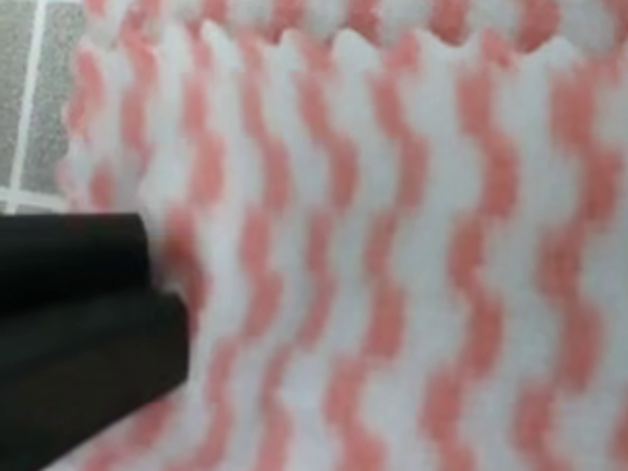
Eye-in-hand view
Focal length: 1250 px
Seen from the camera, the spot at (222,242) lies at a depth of 0.200 m.
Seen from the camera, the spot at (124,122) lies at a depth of 0.223 m.
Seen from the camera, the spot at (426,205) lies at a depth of 0.172 m.
